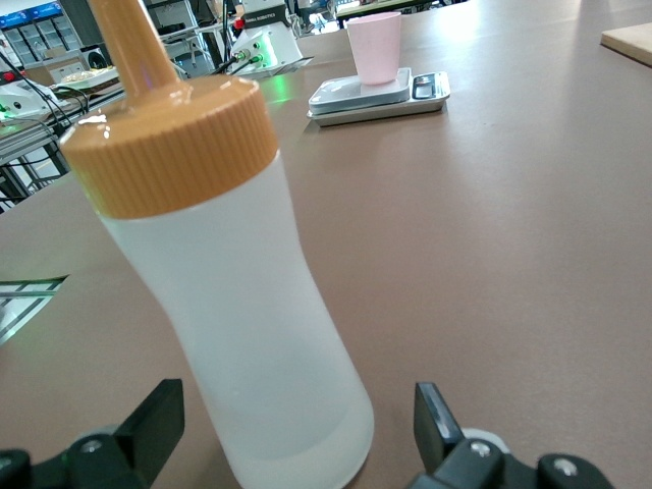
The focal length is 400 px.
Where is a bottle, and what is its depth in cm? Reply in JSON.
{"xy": [177, 165], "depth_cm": 8.5}
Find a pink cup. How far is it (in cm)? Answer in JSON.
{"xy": [374, 35], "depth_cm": 52.8}
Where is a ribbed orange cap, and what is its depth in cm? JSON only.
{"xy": [161, 152], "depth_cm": 8.3}
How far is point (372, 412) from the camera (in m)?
0.186
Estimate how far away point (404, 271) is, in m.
0.273
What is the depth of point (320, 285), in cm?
27.9
